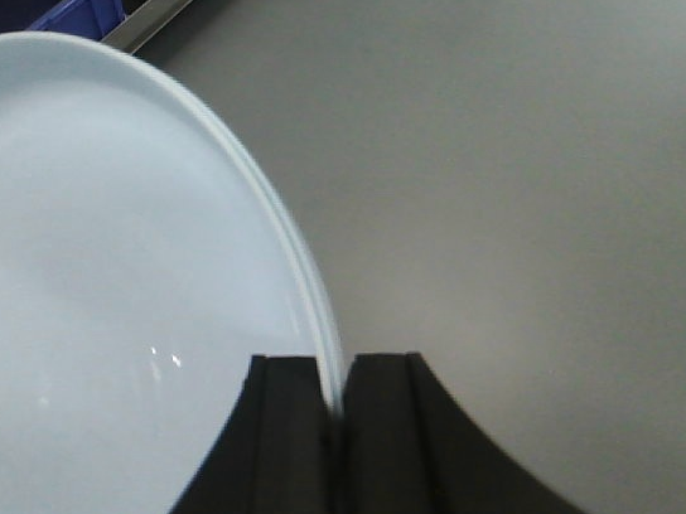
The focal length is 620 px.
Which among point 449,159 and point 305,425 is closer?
point 305,425

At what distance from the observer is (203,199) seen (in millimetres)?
139

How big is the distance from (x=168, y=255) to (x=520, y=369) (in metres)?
1.087

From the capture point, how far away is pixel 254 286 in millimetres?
136

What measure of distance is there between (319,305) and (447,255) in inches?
46.75

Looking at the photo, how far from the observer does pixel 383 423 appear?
9.2 cm

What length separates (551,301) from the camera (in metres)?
1.212

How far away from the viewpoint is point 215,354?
14.0cm

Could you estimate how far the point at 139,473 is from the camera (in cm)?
14.8

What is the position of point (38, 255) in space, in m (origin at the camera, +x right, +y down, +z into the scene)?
(-0.077, -0.001, 0.158)

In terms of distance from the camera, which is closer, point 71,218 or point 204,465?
point 204,465

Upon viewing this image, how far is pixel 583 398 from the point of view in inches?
44.32

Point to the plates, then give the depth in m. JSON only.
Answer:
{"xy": [83, 301], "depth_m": 0.154}

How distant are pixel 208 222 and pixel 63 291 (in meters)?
0.046

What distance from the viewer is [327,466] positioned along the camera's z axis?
85 millimetres

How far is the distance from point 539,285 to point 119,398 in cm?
116.7

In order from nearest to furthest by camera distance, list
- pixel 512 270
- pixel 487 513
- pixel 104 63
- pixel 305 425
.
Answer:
pixel 487 513 < pixel 305 425 < pixel 104 63 < pixel 512 270

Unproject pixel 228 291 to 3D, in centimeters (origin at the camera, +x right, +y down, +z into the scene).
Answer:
(-2.5, 0.8, 13.9)
